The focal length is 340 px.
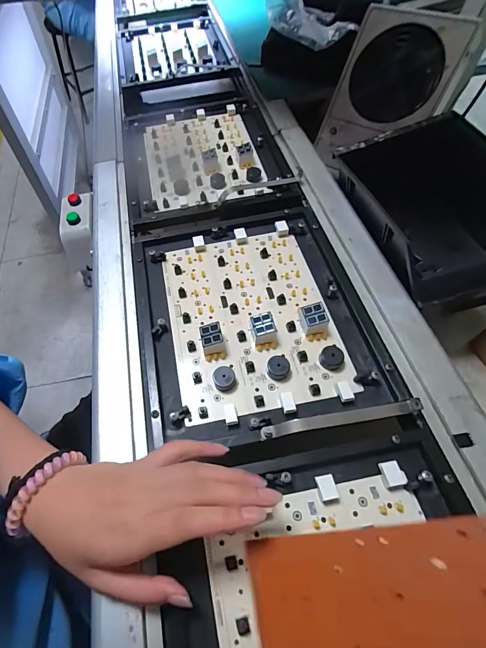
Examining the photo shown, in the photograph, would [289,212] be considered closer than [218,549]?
No

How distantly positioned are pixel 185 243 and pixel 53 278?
3.665 feet

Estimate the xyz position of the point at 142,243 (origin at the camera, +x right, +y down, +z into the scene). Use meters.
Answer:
(-0.129, -0.102, 0.414)

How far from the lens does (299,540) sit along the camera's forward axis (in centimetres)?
23.2

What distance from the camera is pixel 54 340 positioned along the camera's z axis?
1.179 metres

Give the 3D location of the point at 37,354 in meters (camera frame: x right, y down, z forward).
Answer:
(-0.732, 0.104, 1.135)

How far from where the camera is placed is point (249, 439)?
0.303m

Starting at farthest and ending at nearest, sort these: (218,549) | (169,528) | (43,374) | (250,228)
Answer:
(43,374) > (250,228) > (218,549) > (169,528)

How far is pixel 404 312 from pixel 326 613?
0.261 m

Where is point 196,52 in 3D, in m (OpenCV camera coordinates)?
(-0.100, -0.565, 0.674)

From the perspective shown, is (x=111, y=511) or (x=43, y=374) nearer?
(x=111, y=511)

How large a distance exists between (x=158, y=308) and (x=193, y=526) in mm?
220

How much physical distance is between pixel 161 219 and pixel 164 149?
164 millimetres

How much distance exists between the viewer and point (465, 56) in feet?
1.522

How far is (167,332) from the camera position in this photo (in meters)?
0.362

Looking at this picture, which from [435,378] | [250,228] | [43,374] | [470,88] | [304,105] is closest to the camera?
[435,378]

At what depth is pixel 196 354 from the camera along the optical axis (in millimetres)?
348

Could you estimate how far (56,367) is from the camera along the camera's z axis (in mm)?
1126

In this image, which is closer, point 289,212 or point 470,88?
point 289,212

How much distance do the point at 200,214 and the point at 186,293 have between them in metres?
0.130

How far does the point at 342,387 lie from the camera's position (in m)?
0.328

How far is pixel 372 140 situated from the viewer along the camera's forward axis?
461mm

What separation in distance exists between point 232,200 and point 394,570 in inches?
16.02
